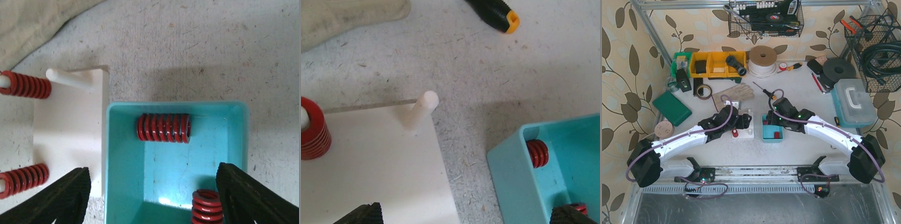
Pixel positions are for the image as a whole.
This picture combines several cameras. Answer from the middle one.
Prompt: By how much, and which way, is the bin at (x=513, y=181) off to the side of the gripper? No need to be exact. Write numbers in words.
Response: right by thirty-seven millimetres

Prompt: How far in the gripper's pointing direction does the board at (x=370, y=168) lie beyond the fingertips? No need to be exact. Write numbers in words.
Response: ninety-one millimetres

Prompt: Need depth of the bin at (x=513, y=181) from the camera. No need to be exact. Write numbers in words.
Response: two hundred seven millimetres

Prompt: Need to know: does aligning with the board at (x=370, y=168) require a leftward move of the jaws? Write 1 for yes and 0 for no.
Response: 1

